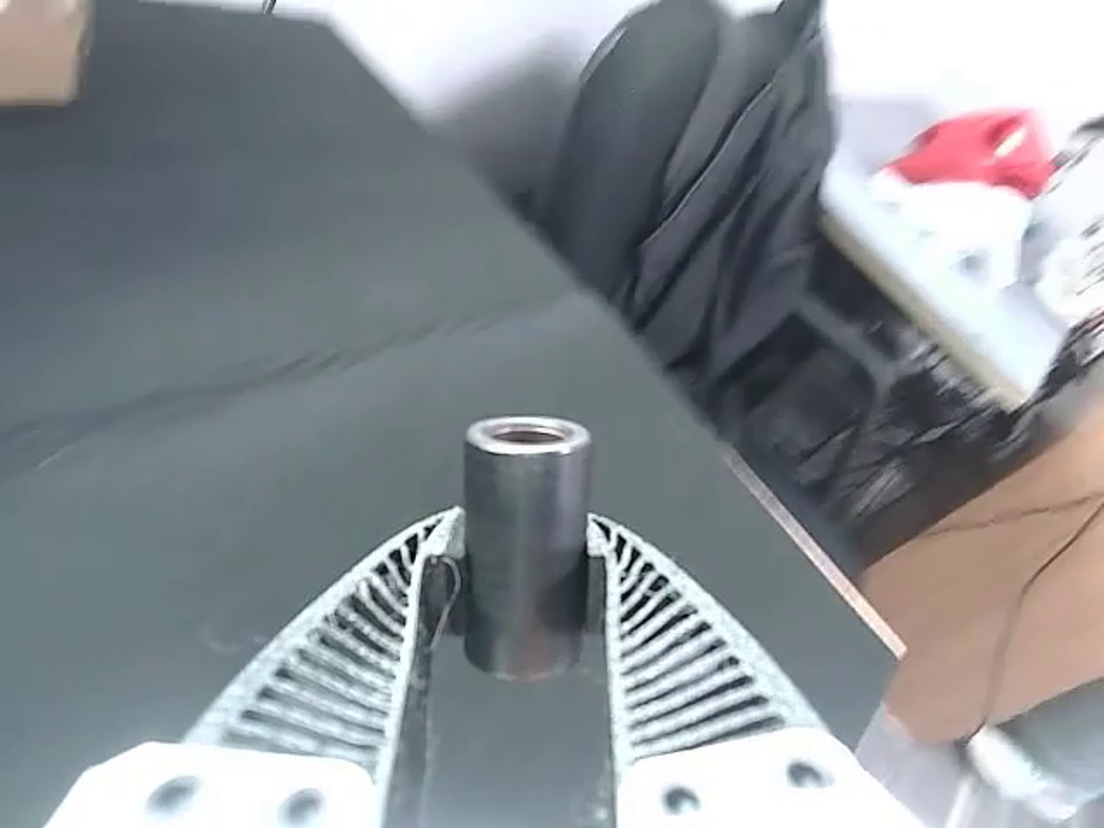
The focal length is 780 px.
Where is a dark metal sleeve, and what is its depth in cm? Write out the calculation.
Pixel: (526, 464)
Endpoints: (466, 548), (585, 548)
Size in the image = 585 - 466 = 119 px
Physical size: about 1.9 cm
Depth = focal length * physical size / size in the image = 780 * 1.9 / 119 = 12.5 cm
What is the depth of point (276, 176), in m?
0.432
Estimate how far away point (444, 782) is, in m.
0.282
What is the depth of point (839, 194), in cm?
102.4
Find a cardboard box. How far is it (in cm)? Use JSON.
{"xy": [43, 33], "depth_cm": 35.4}
